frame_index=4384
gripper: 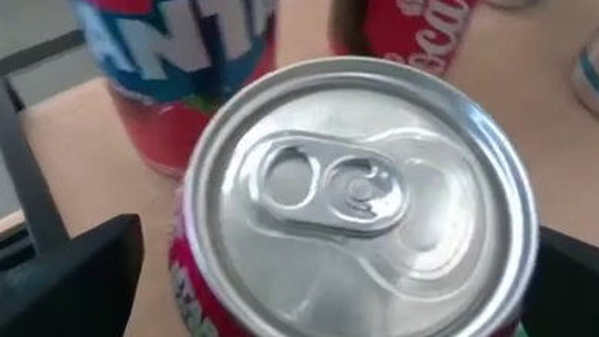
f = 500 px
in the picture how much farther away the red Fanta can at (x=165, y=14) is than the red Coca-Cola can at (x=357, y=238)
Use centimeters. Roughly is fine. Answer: 5
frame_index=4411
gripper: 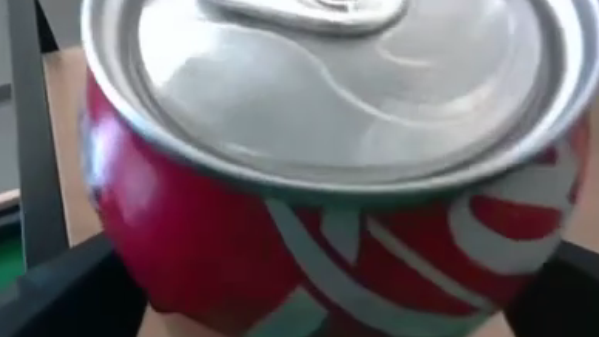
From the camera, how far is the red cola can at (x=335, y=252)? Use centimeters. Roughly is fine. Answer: 6
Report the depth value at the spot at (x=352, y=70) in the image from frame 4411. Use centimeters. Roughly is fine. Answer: 6
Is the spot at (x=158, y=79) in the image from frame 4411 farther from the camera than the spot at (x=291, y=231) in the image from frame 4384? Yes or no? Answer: no
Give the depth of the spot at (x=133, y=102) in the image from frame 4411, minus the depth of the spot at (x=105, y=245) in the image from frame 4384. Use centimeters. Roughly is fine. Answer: -3
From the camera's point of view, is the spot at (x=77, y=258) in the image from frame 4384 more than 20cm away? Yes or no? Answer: no
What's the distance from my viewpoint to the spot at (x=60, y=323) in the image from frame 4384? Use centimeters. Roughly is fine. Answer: 7
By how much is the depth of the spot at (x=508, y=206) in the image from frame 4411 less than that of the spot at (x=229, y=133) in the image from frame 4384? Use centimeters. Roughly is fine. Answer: 3
